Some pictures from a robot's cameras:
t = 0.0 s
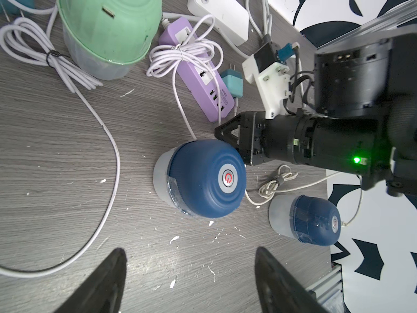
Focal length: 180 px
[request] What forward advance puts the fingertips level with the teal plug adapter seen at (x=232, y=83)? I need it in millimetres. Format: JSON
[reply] {"value_mm": 294}
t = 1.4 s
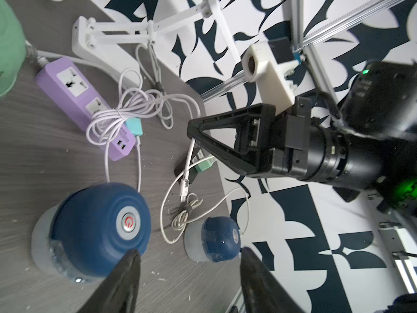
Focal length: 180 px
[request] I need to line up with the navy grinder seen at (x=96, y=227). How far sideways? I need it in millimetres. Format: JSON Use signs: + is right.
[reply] {"right_mm": -74}
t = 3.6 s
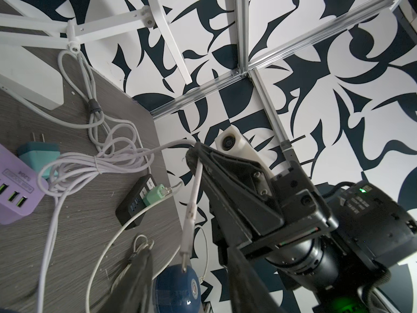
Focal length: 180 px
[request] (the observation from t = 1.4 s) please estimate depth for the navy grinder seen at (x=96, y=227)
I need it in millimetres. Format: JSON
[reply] {"value_mm": 149}
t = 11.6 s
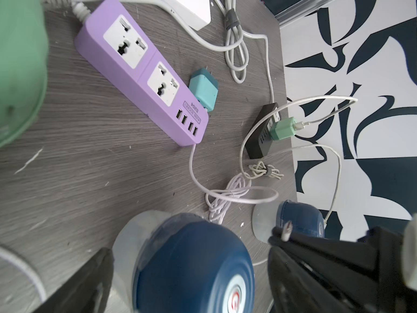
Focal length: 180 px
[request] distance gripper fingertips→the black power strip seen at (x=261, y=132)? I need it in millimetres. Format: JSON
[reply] {"value_mm": 337}
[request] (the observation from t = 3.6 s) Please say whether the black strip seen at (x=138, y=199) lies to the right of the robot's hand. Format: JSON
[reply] {"value": false}
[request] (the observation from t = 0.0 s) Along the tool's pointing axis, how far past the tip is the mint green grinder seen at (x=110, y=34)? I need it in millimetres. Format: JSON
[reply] {"value_mm": 115}
